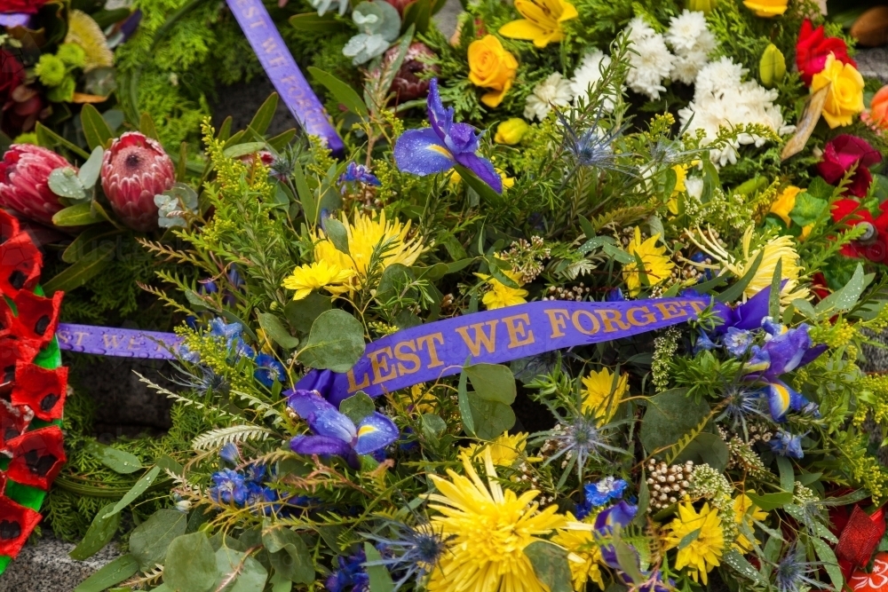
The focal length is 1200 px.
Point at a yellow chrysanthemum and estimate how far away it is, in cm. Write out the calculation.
Pixel: (764, 269)
Opposite edges: (688, 237), (807, 288)
Size in the image = sqrt((807 - 688)**2 + (288 - 237)**2) = 129 px
Physical size ~ 11.5 cm
Distance from the camera = focal length * physical size / size in the image = 1200 * 11.5 / 129 = 107.0 cm
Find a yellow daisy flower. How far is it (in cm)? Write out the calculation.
Pixel: (367, 246)
Opposite edges: (314, 257), (420, 237)
Size in the image = sqrt((420 - 314)**2 + (257 - 237)**2) = 108 px
Physical size ~ 9.3 cm
Distance from the camera = focal length * physical size / size in the image = 1200 * 9.3 / 108 = 103.3 cm
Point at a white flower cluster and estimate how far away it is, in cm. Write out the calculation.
Pixel: (731, 108)
Opposite edges: (694, 88), (783, 135)
Size in the image = sqrt((783 - 694)**2 + (135 - 88)**2) = 101 px
Physical size ~ 10.4 cm
Distance from the camera = focal length * physical size / size in the image = 1200 * 10.4 / 101 = 123.6 cm
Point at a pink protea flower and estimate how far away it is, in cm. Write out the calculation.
Pixel: (136, 178)
Opposite edges: (135, 131), (138, 230)
Size in the image = sqrt((138 - 135)**2 + (230 - 131)**2) = 99 px
Physical size ~ 10.0 cm
Distance from the camera = focal length * physical size / size in the image = 1200 * 10.0 / 99 = 121.2 cm
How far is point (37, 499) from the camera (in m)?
1.166
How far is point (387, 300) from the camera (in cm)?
103.0
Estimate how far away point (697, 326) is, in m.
1.031
